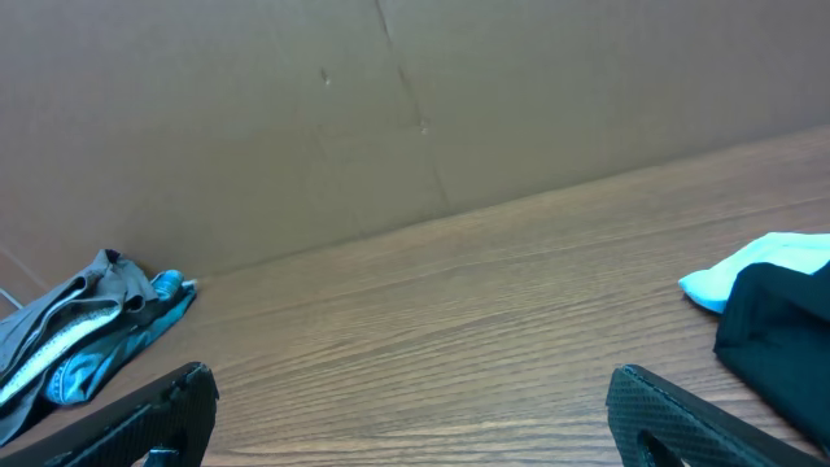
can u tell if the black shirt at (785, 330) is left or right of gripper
Right
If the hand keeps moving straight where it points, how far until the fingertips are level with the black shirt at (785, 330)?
About 0.15 meters
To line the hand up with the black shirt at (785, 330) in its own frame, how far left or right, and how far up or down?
0.24 meters right and 0.10 meters down
